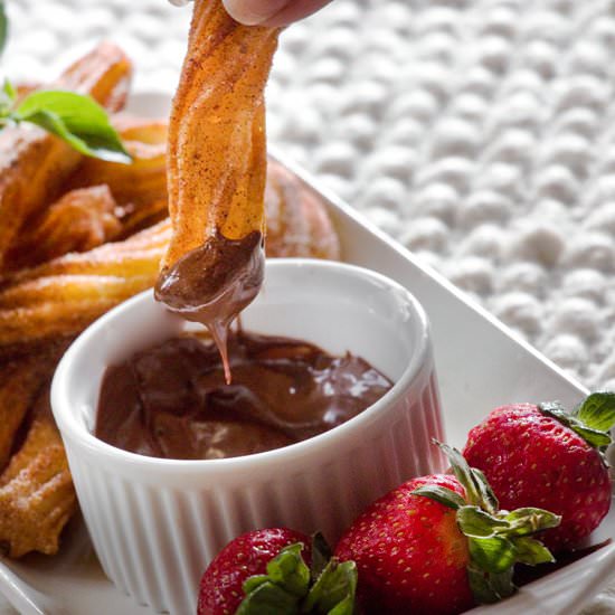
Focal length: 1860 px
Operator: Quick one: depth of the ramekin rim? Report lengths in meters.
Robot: about 0.344 meters
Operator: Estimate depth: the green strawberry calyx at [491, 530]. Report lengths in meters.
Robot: about 0.316 meters
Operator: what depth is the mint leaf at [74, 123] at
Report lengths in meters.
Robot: about 0.424 meters
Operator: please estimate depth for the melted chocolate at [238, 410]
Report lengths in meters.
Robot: about 0.372 meters
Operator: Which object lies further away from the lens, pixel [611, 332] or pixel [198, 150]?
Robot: pixel [611, 332]
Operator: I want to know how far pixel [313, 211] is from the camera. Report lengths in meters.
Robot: about 0.437 meters
